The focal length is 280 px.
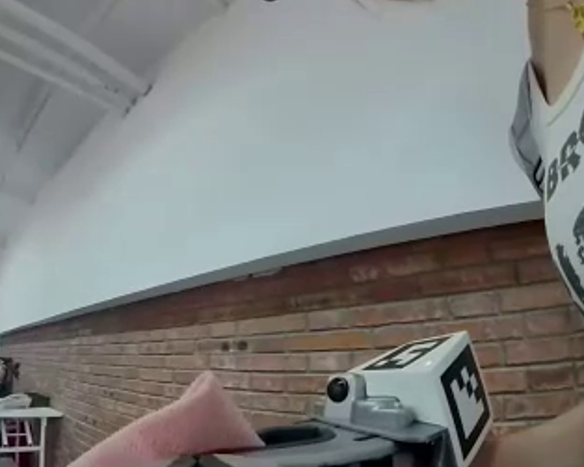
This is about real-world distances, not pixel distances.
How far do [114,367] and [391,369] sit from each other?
1.48 m

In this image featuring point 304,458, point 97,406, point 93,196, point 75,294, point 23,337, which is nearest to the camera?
point 304,458

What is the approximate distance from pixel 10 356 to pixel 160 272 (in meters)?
3.39

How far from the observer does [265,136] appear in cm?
102.0

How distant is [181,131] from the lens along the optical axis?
1.32 m

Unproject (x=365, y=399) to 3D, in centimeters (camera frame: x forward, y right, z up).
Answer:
(15.6, 5.0, -9.5)

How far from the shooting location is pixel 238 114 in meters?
1.15

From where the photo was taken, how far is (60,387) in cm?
129.9

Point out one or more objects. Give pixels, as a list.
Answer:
- cloth (159, 428)

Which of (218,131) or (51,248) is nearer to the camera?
(218,131)

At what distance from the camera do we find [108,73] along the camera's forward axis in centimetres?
154.6

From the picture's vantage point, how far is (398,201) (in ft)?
2.36

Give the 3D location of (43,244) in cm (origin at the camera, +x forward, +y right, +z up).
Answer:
(194.5, -221.7, 4.2)

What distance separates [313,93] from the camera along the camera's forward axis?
994 millimetres

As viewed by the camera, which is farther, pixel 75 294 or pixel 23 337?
pixel 23 337

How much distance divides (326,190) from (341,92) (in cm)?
36.4

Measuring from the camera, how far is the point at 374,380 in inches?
6.38

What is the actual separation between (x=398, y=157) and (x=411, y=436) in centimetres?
74.1
